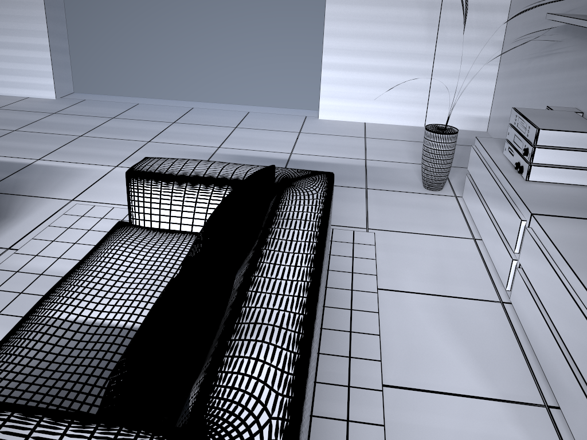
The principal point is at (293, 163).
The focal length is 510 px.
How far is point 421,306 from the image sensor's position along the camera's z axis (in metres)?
2.25

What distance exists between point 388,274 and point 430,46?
294 cm

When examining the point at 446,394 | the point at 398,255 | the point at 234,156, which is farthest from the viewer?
the point at 234,156

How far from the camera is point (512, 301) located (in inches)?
87.7

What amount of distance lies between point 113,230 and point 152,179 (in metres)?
0.28

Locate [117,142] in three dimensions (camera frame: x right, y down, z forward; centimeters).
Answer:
(-145, -17, 418)

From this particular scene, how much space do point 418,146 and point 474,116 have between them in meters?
0.90

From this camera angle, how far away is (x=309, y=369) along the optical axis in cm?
116

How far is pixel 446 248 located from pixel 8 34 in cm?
490

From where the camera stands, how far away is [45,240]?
2.64m

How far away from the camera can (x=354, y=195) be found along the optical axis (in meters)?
3.37

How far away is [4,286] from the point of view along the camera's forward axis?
225 centimetres

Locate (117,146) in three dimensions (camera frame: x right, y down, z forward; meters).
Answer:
(-1.42, -0.14, 4.08)

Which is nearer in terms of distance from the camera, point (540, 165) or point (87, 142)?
point (540, 165)

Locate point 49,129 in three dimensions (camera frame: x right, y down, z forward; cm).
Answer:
(-214, -30, 443)

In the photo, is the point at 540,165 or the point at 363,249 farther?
the point at 363,249

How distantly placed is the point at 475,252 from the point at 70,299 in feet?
6.60

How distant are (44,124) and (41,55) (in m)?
1.12

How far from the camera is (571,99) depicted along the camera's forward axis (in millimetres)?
3139

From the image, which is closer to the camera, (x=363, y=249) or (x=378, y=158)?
(x=363, y=249)

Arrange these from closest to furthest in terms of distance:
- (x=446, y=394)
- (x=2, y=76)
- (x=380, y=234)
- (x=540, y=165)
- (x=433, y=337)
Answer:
(x=446, y=394) → (x=433, y=337) → (x=540, y=165) → (x=380, y=234) → (x=2, y=76)

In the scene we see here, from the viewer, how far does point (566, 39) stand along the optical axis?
3292mm

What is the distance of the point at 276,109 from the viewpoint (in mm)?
5450
